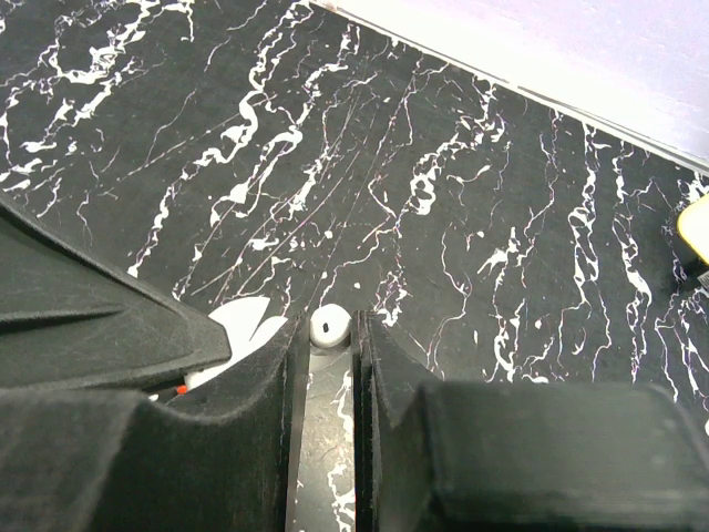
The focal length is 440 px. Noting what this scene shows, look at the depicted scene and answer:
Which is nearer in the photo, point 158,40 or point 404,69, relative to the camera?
point 158,40

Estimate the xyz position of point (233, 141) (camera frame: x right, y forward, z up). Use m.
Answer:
(-0.105, 0.373, 0.111)

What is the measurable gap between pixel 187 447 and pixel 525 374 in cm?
34.4

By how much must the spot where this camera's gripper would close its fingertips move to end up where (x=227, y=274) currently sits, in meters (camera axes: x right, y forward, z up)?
(-0.087, 0.176, 0.014)

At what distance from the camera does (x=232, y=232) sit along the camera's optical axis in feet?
1.113

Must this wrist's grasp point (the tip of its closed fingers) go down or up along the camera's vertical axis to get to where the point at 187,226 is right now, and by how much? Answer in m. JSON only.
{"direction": "up", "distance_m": 0.050}

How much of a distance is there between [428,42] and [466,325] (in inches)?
12.65

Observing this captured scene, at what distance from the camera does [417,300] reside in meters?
0.348

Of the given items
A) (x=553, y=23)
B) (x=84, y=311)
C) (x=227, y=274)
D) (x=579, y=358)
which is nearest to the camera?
(x=84, y=311)

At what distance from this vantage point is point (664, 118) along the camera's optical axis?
0.478 meters

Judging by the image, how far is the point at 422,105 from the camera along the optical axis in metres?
0.436

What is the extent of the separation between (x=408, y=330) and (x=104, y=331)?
0.239 meters

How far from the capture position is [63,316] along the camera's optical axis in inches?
4.78

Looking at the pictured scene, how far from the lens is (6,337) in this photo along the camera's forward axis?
0.382 ft

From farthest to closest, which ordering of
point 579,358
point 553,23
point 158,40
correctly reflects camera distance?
point 553,23
point 158,40
point 579,358

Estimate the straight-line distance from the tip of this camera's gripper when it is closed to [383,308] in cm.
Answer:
19.3

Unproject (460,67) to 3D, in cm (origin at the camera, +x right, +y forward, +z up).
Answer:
(11.4, 47.2, 22.1)

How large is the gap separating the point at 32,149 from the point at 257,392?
36.5 centimetres

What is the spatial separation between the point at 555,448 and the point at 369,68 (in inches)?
18.36

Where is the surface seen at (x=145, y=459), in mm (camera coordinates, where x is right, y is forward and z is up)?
(-15, 31, -13)

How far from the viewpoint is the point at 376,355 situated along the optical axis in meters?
0.099

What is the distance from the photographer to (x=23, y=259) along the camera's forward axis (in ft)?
0.414

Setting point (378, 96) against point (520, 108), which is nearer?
point (378, 96)

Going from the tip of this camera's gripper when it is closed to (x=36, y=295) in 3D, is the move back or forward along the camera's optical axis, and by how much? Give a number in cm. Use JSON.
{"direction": "back", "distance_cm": 2.6}

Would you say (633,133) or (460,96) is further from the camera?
(633,133)

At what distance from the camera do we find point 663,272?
1.351ft

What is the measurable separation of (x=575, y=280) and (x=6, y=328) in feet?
1.304
